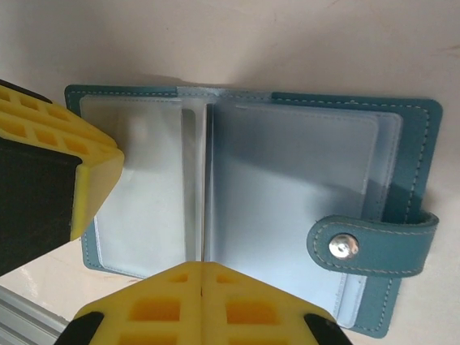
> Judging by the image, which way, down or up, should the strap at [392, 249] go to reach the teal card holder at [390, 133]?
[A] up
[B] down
A
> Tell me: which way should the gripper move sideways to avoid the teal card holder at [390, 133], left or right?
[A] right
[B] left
B
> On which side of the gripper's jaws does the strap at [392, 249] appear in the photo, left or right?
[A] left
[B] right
B
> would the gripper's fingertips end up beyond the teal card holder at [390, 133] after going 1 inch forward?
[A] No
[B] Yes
A
